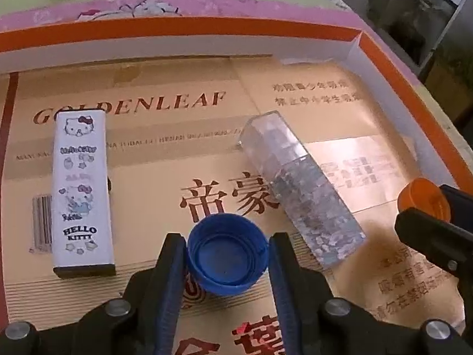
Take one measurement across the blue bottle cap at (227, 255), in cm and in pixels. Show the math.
Real span ≈ 3.1 cm
Endpoints: (227, 213), (227, 296)
Span in the image = 296 - 213 = 83 px
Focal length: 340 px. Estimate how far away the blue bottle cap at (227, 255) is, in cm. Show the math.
Distance = focal length · real span / span in the image = 340 · 3.1 / 83 = 12.7 cm
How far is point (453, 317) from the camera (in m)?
0.145
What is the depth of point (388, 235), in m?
0.168
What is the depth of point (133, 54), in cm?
20.3
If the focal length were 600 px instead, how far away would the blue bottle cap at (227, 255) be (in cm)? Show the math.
Distance = focal length · real span / span in the image = 600 · 3.1 / 83 = 22.4 cm
